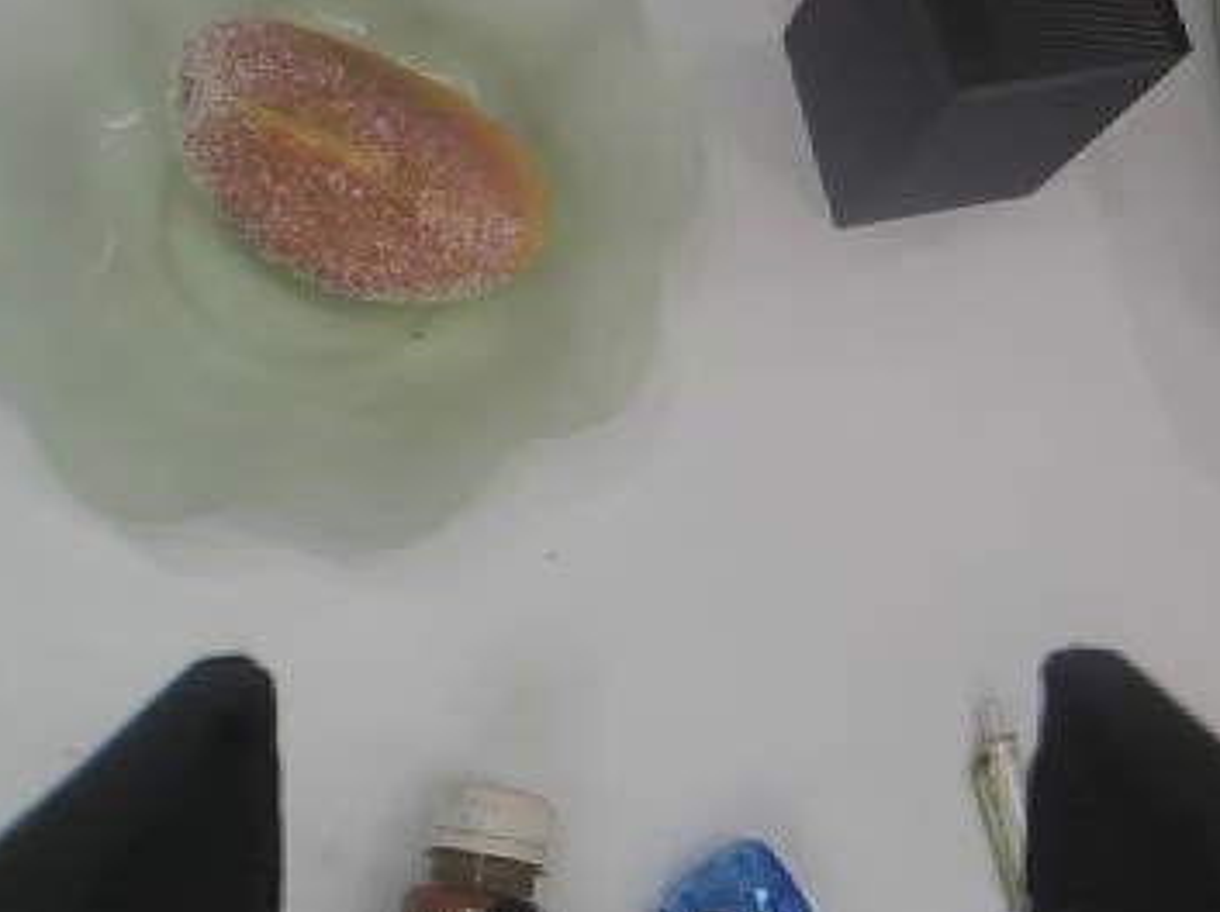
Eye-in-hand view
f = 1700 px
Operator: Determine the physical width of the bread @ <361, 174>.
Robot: 6 cm.
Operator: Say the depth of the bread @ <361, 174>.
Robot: 46 cm.
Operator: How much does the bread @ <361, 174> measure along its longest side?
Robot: 11 cm.
